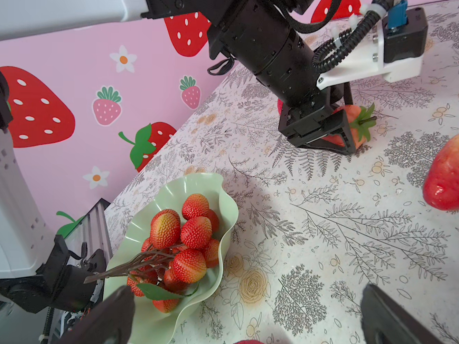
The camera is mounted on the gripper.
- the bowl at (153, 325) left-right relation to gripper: Left
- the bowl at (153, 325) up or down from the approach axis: Down
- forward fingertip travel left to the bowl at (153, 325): 10.8 cm
